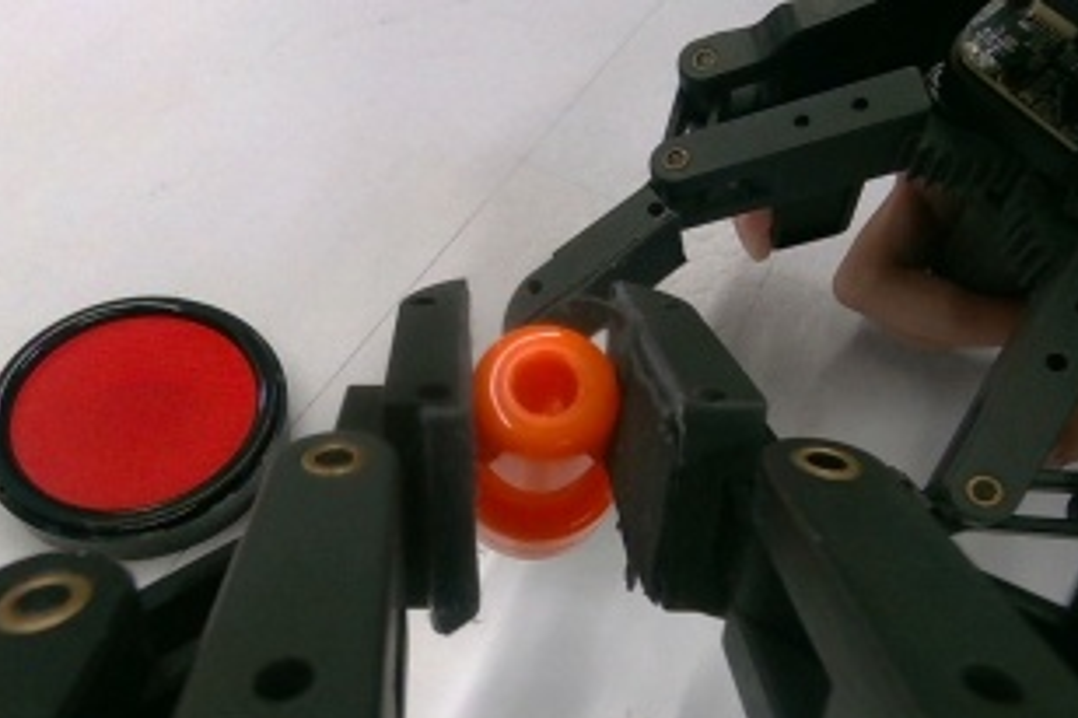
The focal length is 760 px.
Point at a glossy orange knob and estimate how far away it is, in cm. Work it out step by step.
Location: (544, 376)
Edges: (546, 327), (546, 555)
Apparent size = 555 - 327 = 228 px
Real size ≈ 3.4 cm
Distance = focal length * real size / apparent size = 760 * 3.4 / 228 = 11.3 cm
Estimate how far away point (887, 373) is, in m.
0.229
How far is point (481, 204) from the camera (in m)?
0.249
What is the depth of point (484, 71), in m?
0.294
